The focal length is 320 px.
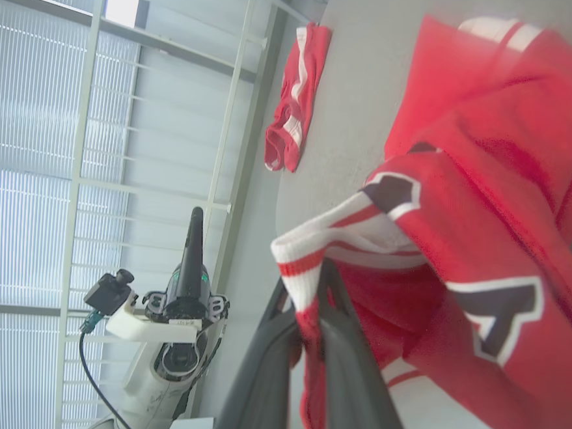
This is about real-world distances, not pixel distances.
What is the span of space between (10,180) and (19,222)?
0.514ft

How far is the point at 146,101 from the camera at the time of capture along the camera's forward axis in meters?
1.308

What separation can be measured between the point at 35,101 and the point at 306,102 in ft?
3.858

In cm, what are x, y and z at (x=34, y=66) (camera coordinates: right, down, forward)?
(-88.5, -51.9, 119.7)

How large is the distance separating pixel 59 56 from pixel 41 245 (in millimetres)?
702

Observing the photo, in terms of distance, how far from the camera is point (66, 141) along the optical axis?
1250 millimetres

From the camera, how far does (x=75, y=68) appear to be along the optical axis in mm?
1234

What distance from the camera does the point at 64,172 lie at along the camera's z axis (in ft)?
4.130

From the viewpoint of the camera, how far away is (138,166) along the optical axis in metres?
1.332

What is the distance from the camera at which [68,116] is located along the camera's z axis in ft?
4.074

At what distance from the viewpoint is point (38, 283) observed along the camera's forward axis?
4.298 feet

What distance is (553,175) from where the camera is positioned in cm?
14.1

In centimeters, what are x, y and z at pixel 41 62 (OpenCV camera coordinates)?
(-86.2, -53.4, 120.1)

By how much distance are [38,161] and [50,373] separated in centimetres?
90.5

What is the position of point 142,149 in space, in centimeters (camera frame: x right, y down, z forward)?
(-56.4, -25.4, 132.7)

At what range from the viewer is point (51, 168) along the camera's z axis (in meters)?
1.249
